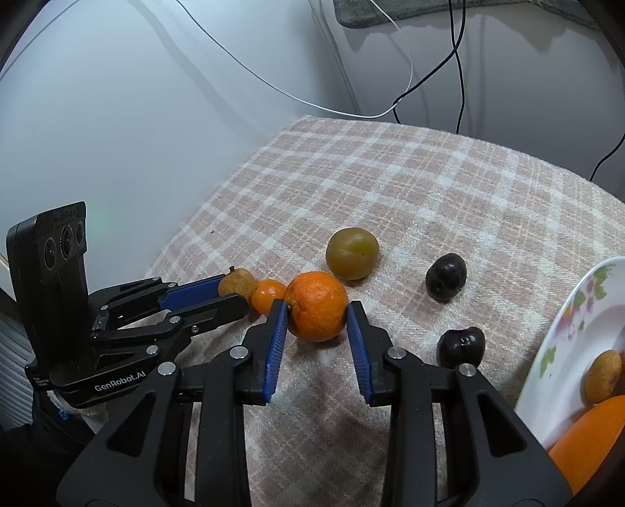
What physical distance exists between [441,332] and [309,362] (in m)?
0.077

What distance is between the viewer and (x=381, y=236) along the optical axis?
16.4 cm

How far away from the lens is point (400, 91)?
343 mm

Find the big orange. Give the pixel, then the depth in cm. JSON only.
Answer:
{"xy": [317, 306], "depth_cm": 11.4}

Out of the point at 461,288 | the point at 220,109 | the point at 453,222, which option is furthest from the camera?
the point at 220,109

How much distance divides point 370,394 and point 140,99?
344 mm

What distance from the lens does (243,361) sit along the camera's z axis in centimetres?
7.3

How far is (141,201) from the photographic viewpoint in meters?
0.245

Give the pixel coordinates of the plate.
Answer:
[563,323]

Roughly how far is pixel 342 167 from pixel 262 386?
20.5cm

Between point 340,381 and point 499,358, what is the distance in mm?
89

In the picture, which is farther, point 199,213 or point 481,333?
point 199,213

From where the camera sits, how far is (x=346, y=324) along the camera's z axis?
11.5 centimetres

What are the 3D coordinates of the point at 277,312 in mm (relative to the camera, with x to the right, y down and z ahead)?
(-17, 30, 107)

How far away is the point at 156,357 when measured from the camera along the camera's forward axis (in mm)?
90

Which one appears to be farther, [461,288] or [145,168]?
[145,168]

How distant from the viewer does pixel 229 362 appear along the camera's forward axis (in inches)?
2.83

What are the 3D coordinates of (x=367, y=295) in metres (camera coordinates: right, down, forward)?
(0.033, 0.030, 0.143)

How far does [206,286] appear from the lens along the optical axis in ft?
0.544
